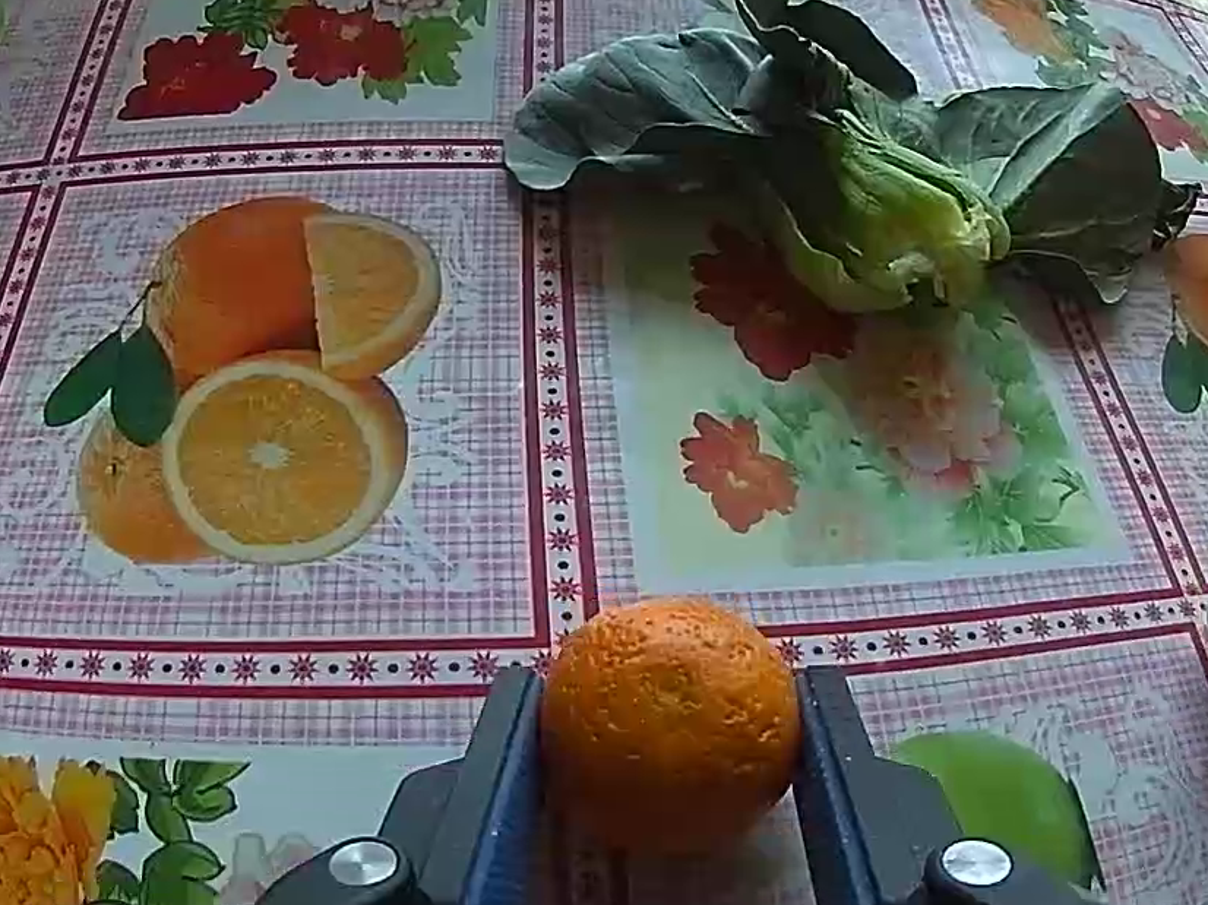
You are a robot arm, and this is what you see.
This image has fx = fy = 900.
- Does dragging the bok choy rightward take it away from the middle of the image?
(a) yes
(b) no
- a
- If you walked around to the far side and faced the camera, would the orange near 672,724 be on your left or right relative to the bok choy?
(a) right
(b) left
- a
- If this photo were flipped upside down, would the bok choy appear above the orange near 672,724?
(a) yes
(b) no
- b
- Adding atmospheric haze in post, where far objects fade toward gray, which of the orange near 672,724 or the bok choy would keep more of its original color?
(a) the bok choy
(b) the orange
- b
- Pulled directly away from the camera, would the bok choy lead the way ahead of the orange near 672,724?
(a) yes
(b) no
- a
